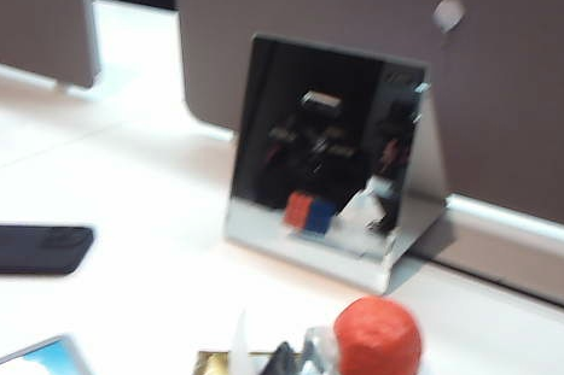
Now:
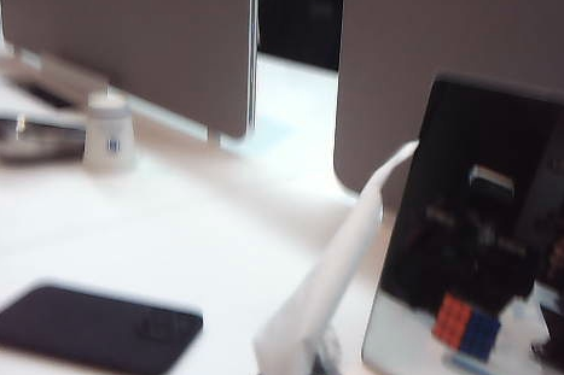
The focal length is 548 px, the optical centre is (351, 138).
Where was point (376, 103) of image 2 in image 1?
[216, 48]
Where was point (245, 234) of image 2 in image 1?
[115, 168]
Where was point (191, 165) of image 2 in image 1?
[47, 115]
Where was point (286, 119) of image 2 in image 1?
[133, 62]
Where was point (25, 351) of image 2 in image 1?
out of view
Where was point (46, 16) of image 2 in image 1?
out of view
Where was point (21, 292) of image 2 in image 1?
out of view
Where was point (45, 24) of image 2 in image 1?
out of view
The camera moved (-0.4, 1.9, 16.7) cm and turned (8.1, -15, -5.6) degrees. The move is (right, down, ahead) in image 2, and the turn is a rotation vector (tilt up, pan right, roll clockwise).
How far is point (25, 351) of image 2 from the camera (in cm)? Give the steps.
In image 1: out of view, so can't triangulate
Estimated depth ≈ 41.5 cm
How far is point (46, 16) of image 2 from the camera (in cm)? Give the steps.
In image 1: out of view, so can't triangulate
Estimated depth ≈ 132.8 cm
